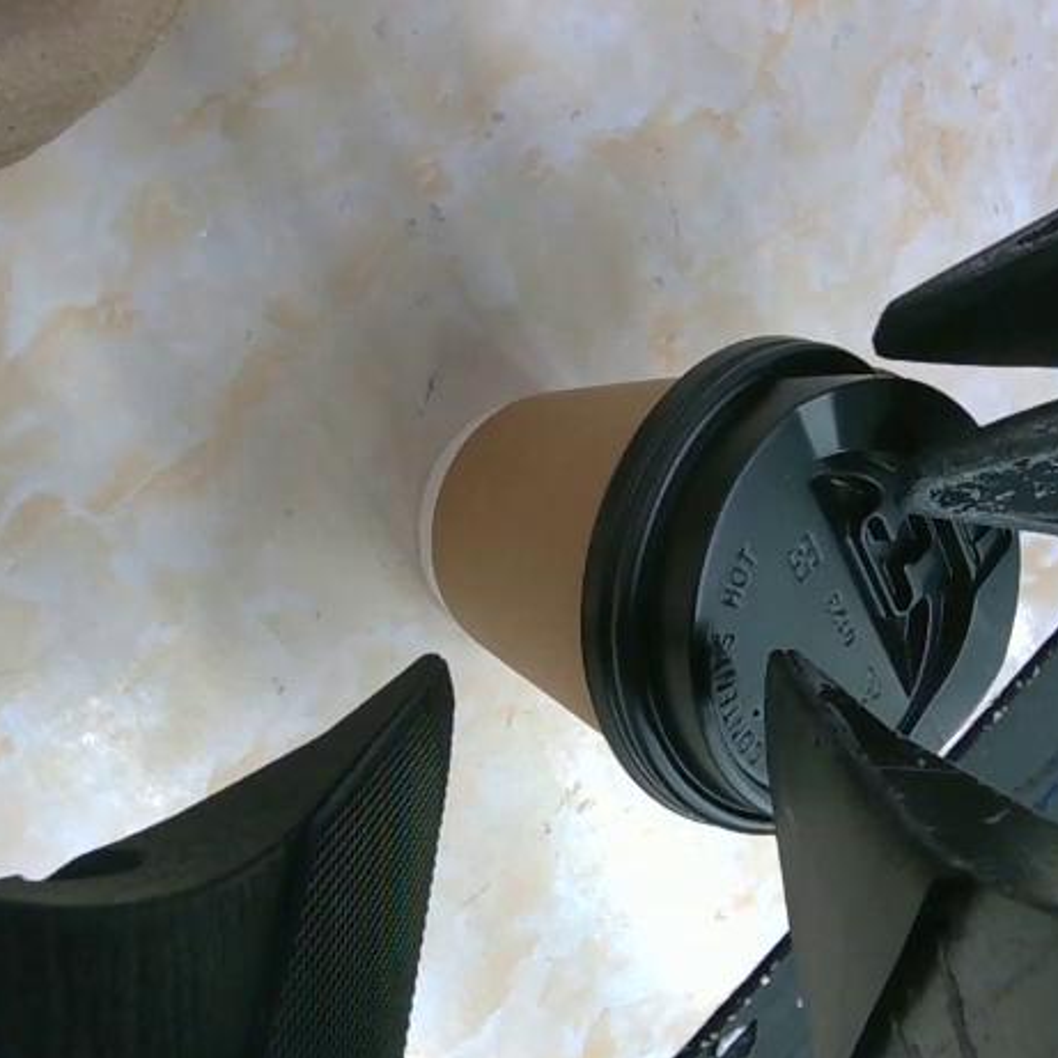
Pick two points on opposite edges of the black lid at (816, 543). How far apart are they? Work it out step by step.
Real span ~ 7.6 cm
Edges: (702, 819), (887, 376)
Span in pixels = sqrt((887 - 702)**2 + (819 - 376)**2) = 480 px
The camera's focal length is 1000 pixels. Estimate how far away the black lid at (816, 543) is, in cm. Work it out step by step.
Distance = focal length * real span / span in pixels = 1000 * 7.6 / 480 = 15.8 cm
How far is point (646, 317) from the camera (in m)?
0.266
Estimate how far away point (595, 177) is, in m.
0.249
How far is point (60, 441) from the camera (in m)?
0.188
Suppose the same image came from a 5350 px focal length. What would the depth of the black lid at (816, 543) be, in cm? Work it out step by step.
Distance = focal length * real span / span in pixels = 5350 * 7.6 / 480 = 84.7 cm
